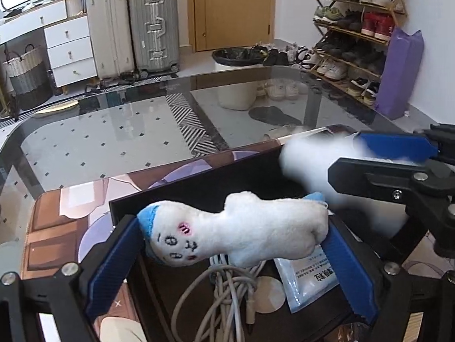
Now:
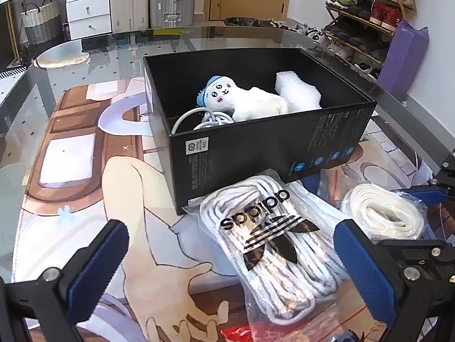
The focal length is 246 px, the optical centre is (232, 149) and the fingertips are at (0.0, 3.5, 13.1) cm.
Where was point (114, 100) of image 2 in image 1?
[92, 217]
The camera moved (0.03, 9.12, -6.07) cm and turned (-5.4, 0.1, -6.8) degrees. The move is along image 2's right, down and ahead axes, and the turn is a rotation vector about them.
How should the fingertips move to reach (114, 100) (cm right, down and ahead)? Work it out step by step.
In image 1: (92, 217)
Lens distortion: too large to triangulate
Estimated depth ≈ 27.0 cm
Right of the camera ≈ -14.3 cm
Down from the camera ≈ -5.9 cm
Offset = (right, down, depth) - fingertips = (-14.3, -5.9, 27.0) - (0.0, 3.5, 13.1) = (-14.3, -9.4, 13.9) cm
Is that point where the fingertips would close? no
